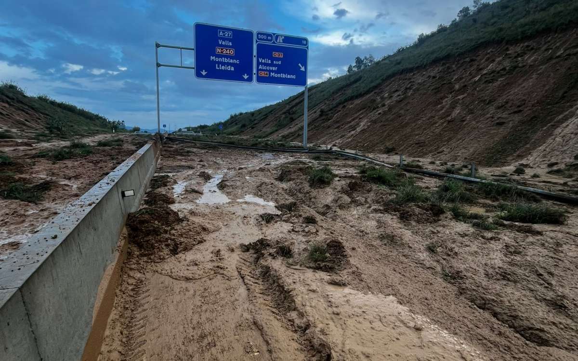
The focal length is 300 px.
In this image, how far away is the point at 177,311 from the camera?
2920mm

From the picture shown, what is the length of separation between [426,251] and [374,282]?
114 cm

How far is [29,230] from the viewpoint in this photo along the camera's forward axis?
12.6 ft

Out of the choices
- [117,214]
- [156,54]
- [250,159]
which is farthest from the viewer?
[156,54]

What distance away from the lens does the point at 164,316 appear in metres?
2.85

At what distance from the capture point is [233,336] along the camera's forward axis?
259 centimetres

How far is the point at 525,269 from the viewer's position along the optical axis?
3.48 m

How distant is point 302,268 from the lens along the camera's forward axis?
3727 mm

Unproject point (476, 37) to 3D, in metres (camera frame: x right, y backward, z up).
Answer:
(13.26, -21.25, 10.15)

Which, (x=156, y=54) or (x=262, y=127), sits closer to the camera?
(x=156, y=54)

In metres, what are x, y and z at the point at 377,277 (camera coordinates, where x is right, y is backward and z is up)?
(1.05, -3.55, -1.14)

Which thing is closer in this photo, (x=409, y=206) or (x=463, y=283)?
(x=463, y=283)

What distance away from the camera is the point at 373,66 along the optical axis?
35.4m

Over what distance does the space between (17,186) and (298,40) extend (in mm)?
16933

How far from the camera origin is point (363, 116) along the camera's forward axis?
24156 mm

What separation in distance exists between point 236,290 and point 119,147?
42.0ft

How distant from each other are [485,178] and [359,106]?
64.3 ft

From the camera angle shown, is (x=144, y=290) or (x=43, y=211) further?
(x=43, y=211)

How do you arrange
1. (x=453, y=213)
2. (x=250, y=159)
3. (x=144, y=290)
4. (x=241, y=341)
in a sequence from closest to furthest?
(x=241, y=341) < (x=144, y=290) < (x=453, y=213) < (x=250, y=159)

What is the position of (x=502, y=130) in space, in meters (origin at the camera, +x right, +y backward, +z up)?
(9.19, -12.94, 2.15)

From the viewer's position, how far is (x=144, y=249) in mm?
4141

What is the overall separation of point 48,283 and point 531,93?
59.1 feet

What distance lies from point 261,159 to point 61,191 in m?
9.04
